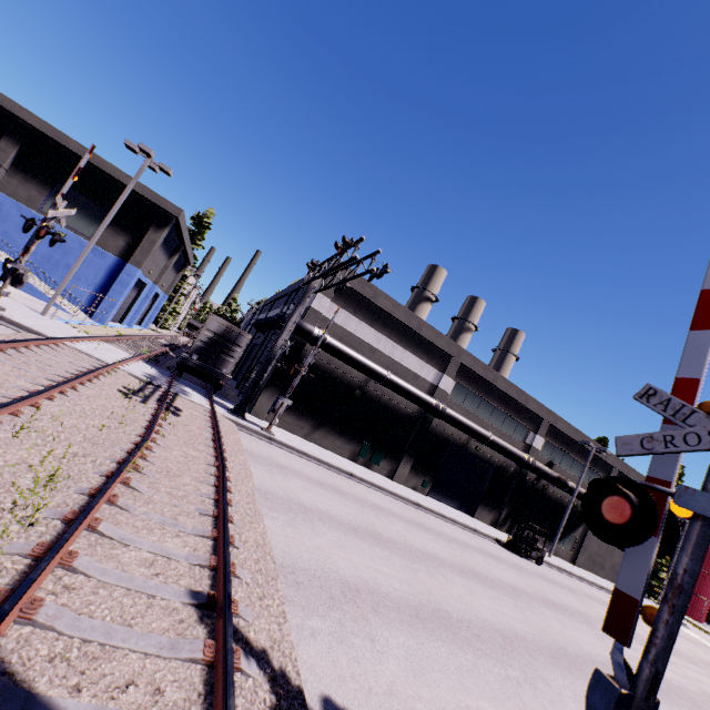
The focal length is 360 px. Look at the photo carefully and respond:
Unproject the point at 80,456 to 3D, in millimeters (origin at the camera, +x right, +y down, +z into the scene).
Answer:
(-5378, 1988, 6953)

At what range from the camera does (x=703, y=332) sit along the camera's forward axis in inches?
170

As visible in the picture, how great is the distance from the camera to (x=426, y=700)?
17.6ft

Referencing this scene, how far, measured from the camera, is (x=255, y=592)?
5.55m

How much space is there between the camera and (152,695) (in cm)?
326

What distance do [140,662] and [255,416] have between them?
18005 mm

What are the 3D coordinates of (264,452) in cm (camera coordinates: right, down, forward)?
(-387, 415, 1519)

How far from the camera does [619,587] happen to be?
12.5 ft

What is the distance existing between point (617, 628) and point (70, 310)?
101 feet

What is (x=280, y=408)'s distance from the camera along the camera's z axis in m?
18.5

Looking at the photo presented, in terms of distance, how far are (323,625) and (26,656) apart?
4089mm

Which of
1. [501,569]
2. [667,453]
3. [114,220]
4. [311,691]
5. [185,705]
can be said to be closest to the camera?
[185,705]

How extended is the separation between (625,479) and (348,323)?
1981cm

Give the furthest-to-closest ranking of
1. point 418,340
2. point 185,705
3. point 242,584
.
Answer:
point 418,340
point 242,584
point 185,705

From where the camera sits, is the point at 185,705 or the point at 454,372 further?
the point at 454,372

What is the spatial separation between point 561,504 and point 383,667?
33.2 meters

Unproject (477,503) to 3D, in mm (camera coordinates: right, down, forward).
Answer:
(9787, 11825, 28344)

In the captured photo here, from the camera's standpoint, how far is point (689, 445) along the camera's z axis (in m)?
3.79

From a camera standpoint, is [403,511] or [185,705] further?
[403,511]

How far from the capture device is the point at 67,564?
408 centimetres

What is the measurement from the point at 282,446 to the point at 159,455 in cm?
940

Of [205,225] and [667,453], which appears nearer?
[667,453]

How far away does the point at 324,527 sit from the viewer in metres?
10.2
